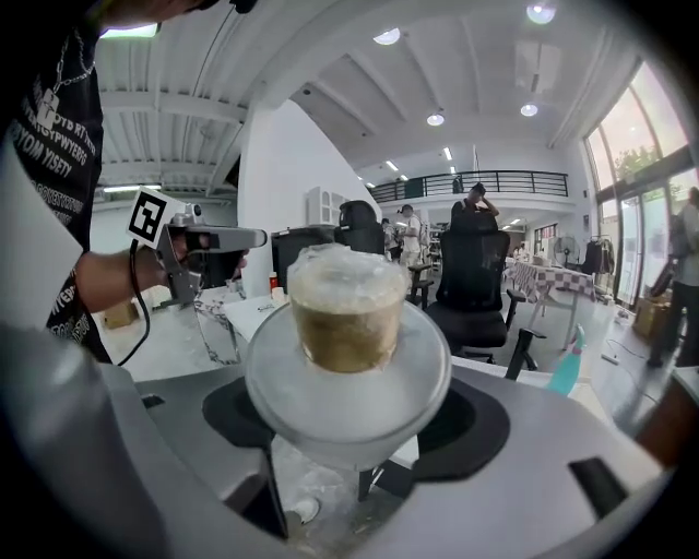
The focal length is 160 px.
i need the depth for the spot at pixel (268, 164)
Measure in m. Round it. 1.3 m
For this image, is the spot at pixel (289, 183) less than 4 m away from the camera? Yep
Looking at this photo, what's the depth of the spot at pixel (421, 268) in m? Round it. 1.1 m
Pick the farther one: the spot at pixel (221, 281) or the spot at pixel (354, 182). The spot at pixel (354, 182)
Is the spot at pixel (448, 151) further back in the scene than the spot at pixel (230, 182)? Yep
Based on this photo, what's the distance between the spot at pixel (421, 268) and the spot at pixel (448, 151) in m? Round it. 7.1 m
